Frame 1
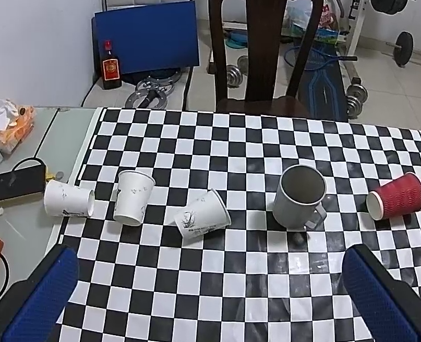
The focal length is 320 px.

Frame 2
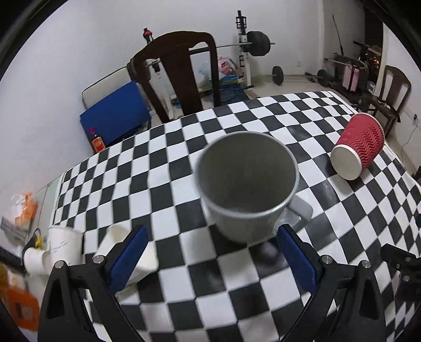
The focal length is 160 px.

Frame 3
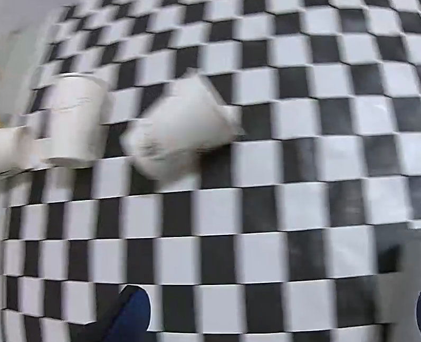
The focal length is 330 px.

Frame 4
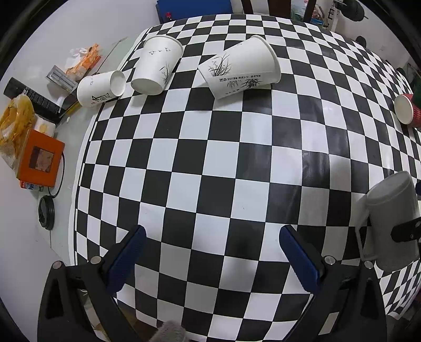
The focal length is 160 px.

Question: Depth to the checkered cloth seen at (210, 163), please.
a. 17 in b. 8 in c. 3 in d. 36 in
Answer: b

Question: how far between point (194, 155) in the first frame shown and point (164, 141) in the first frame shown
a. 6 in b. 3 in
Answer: b

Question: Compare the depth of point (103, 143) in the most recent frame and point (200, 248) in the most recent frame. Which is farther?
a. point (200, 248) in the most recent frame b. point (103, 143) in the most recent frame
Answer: b

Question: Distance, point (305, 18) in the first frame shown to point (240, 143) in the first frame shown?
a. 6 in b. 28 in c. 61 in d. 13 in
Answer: c

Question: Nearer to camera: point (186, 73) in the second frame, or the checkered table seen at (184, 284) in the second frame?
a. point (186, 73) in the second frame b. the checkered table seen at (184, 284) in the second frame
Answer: b

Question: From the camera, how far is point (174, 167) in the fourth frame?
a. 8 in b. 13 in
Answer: a

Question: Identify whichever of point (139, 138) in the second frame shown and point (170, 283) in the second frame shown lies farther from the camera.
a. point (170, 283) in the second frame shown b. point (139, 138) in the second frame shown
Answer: b

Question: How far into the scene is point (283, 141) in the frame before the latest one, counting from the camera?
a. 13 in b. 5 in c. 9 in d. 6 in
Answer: a

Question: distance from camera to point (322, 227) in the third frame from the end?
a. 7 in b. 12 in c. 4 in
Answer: a

